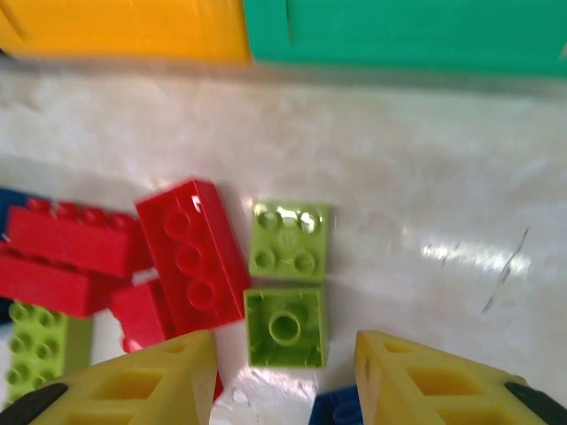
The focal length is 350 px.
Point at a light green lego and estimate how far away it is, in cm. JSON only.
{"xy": [284, 326], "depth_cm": 14.5}
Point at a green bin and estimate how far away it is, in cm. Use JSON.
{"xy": [407, 31], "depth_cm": 11.5}
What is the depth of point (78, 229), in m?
0.152
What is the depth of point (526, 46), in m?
0.110
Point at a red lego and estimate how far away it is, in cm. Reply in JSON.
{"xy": [192, 257], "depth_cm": 14.9}
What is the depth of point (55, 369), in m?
0.170
